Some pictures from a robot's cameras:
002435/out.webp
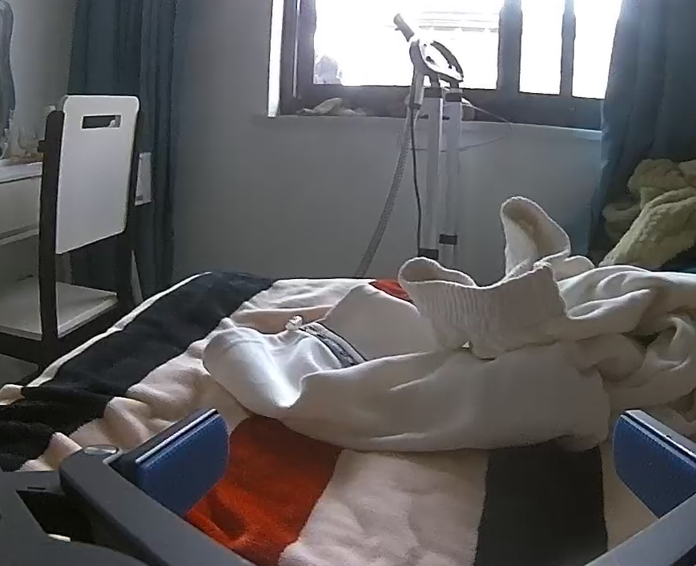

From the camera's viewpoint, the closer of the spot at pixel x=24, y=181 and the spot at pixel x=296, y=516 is the spot at pixel x=296, y=516.
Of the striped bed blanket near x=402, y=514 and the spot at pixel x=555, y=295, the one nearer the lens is the striped bed blanket near x=402, y=514.
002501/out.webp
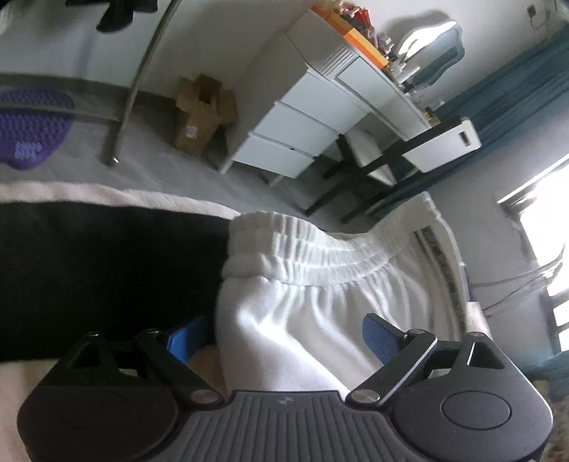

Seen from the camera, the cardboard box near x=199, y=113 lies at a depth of 1.014 meters.
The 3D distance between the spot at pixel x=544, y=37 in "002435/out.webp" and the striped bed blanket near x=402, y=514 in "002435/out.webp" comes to 1.759 meters.
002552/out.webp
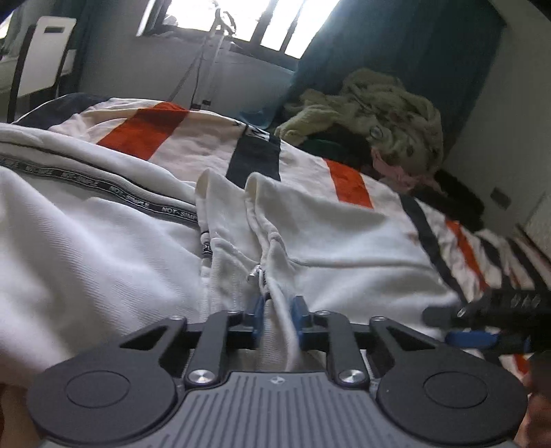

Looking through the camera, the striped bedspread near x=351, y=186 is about 0.532 meters away.
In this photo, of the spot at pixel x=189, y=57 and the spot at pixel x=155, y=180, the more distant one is the spot at pixel x=189, y=57.
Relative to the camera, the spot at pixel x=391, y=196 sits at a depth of 0.593 meters.
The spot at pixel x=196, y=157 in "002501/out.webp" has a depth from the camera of 1.208 meters.
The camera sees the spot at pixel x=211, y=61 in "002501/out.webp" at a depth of 1.068 meters.
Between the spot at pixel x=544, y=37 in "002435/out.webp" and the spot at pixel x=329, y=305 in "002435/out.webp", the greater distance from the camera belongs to the spot at pixel x=544, y=37 in "002435/out.webp".
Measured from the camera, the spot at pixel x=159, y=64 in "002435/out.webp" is 1.851 meters away.
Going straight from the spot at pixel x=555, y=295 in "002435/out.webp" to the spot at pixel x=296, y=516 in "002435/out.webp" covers 0.257 meters.
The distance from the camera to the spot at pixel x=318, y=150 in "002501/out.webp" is 1.214 meters.
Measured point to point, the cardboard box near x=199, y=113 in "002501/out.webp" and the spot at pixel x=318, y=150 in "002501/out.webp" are 0.555 meters apart.
